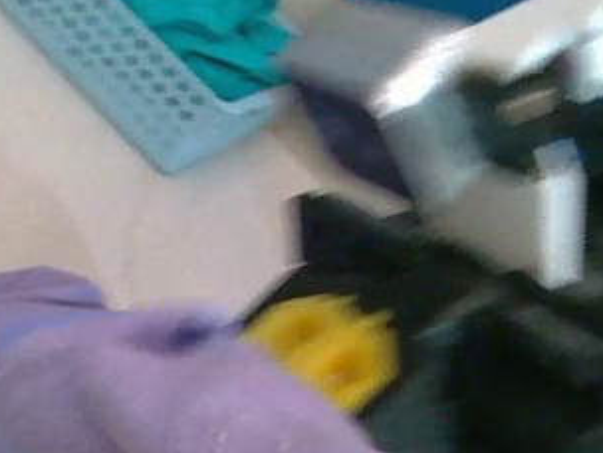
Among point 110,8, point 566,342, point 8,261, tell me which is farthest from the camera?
point 110,8

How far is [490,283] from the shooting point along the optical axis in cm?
19.6

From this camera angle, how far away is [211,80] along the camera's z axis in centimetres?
63.6

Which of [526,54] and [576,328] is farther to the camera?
[576,328]

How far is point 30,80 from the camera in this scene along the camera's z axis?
1.889 feet

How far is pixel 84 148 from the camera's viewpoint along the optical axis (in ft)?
1.849

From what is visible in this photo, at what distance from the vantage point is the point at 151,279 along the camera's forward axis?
0.518 metres

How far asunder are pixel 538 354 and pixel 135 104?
0.457 m

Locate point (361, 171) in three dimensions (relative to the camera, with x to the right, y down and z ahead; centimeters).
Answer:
(1.4, -1.3, 19.0)

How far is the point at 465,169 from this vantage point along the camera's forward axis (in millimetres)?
177

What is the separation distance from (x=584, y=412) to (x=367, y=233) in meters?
0.069

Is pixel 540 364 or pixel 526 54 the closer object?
pixel 526 54

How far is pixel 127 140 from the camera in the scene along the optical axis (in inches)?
23.72

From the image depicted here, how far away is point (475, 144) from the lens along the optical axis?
173 mm

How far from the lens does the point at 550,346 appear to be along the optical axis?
0.594 ft

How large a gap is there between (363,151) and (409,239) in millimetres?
40

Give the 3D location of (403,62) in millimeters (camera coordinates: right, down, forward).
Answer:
(20, -33, 162)

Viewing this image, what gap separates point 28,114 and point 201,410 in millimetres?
507

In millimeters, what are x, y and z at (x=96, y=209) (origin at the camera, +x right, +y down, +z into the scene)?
(-142, -12, 527)

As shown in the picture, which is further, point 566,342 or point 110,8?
point 110,8

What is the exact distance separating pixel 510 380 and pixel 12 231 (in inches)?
13.94

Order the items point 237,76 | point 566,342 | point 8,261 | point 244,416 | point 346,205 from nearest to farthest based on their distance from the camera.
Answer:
point 244,416 < point 566,342 < point 346,205 < point 8,261 < point 237,76

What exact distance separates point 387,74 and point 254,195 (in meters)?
0.508
